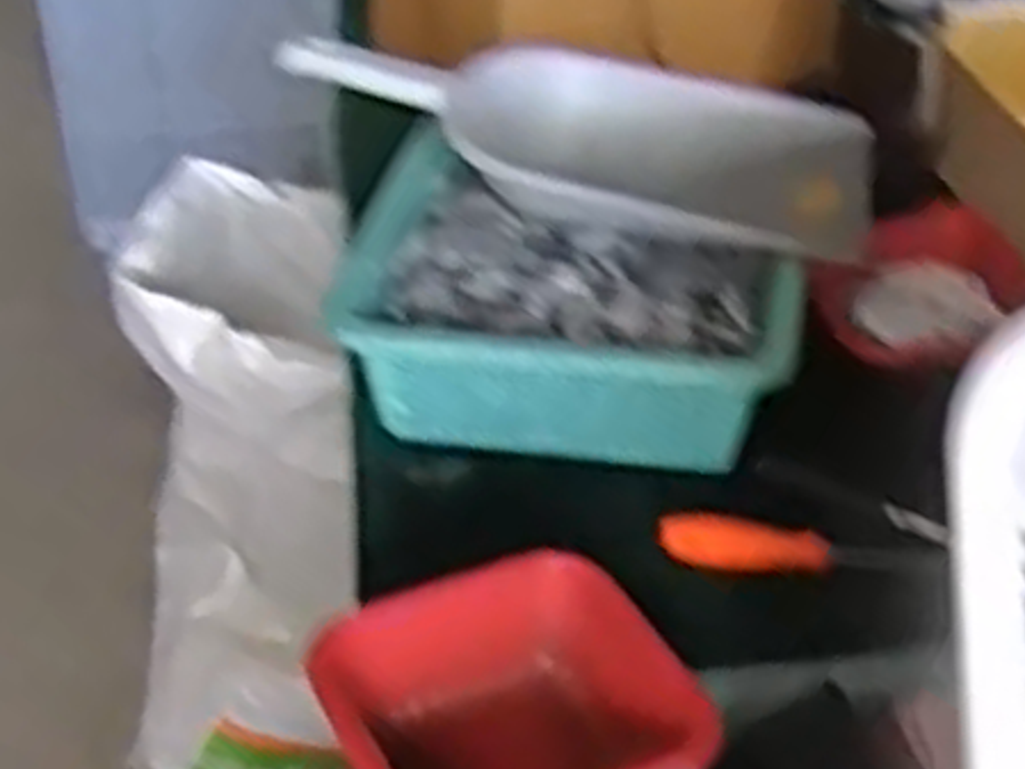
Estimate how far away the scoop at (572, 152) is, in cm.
105.9
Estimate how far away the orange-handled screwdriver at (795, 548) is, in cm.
87.9
